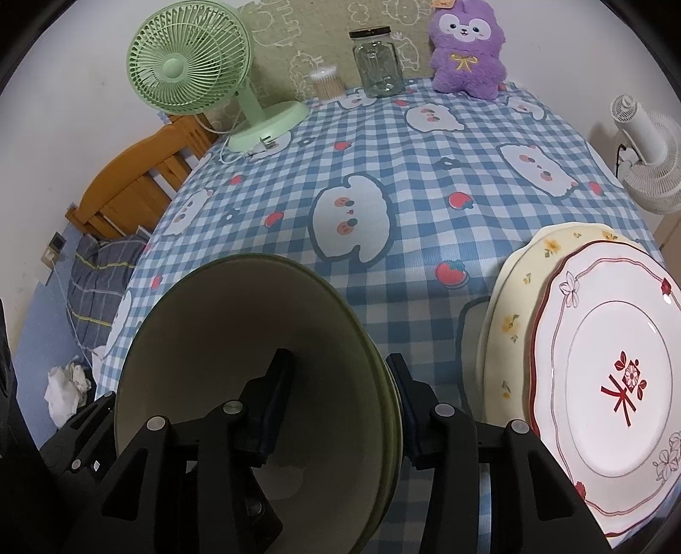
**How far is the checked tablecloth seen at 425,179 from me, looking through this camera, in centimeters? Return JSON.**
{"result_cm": 23.3}

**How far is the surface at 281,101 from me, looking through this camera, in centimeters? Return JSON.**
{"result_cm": 46.4}

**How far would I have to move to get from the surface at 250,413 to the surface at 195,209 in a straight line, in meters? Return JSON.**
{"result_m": 0.360}

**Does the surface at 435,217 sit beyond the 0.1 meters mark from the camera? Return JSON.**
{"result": true}

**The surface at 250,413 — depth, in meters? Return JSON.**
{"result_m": 0.076}

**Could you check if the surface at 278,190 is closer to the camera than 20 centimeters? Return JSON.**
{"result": false}

